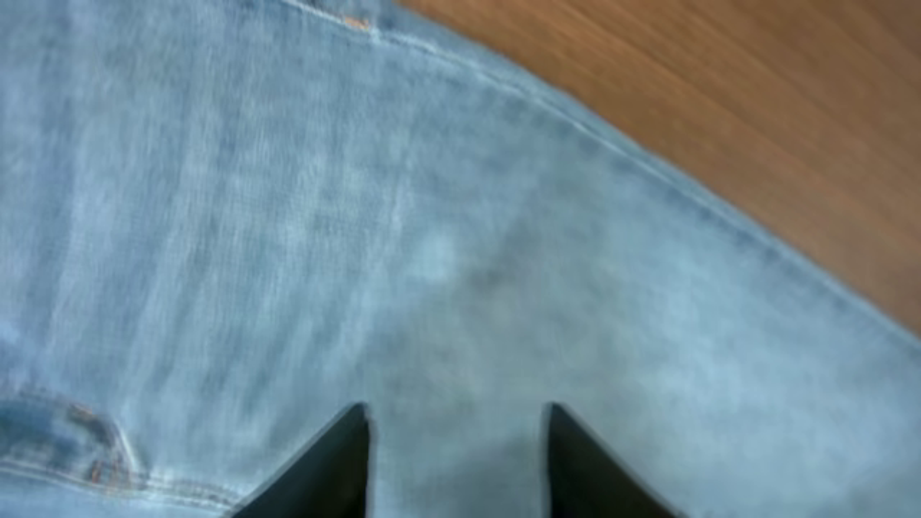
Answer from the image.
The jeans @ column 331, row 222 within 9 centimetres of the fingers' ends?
No.
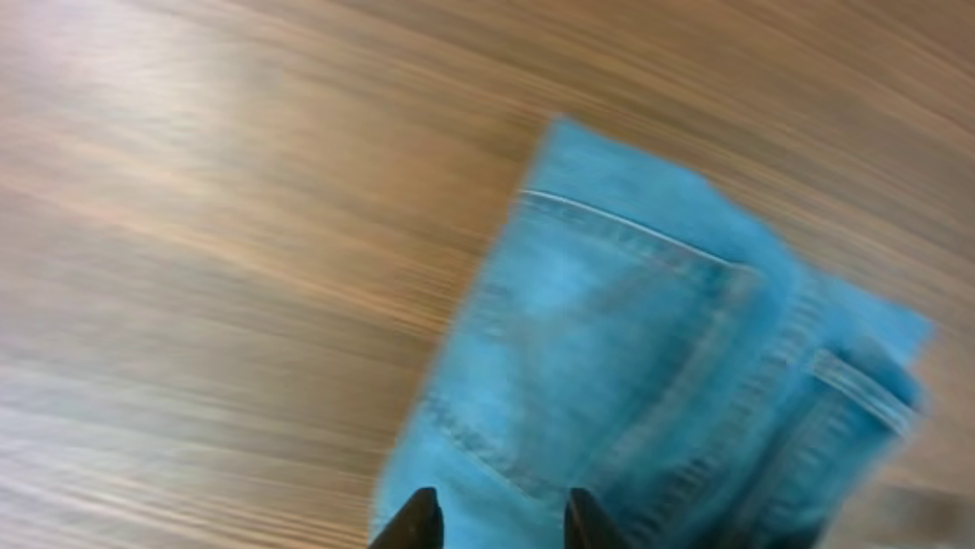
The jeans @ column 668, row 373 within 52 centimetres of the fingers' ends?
Yes.
